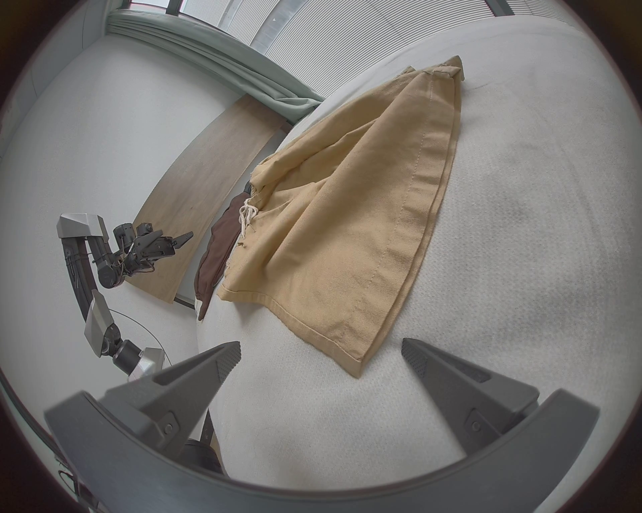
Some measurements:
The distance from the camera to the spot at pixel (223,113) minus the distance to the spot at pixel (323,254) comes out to 72.8cm.
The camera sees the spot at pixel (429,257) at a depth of 7.9cm.
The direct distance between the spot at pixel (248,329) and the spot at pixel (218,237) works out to 41.0cm.
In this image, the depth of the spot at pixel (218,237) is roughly 49.3cm.
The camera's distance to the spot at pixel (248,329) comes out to 18.9cm.
